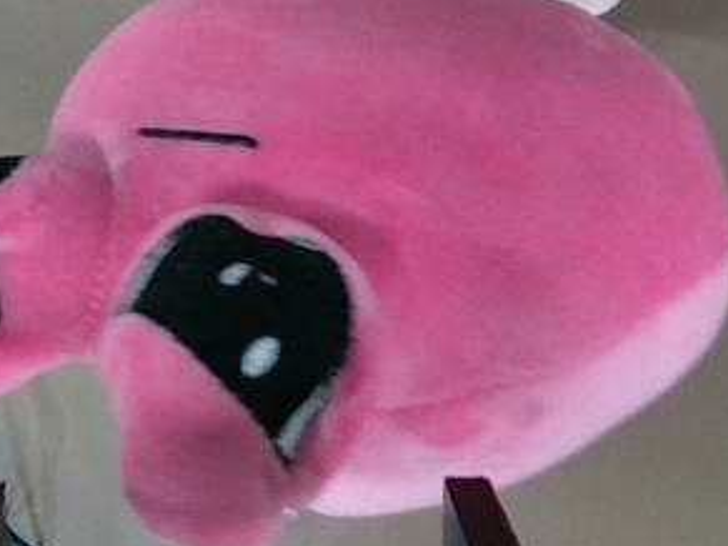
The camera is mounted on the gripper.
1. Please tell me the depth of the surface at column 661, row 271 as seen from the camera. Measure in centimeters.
16.3
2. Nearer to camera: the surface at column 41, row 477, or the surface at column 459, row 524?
surface at column 459, row 524
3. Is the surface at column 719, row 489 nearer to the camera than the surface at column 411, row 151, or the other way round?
surface at column 411, row 151
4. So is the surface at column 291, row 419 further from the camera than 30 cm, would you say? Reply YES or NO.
NO
